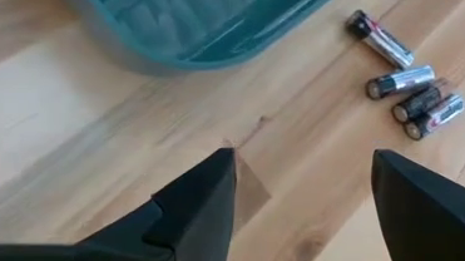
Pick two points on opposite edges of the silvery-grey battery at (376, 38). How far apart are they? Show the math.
True size ≈ 5.1 cm
Opposite edges: (351, 18), (410, 65)
Size in the image = sqrt((410 - 351)^2 + (65 - 18)^2) = 75 px
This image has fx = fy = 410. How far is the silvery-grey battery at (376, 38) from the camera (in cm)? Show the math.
Distance from the camera = focal length * true size / size in the image = 410 * 5.1 / 75 = 27.9 cm
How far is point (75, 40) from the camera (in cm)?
18.8
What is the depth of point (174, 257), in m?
0.060
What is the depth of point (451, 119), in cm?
29.1
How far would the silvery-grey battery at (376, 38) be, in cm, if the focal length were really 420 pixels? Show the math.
Distance from the camera = focal length * true size / size in the image = 420 * 5.1 / 75 = 28.6 cm
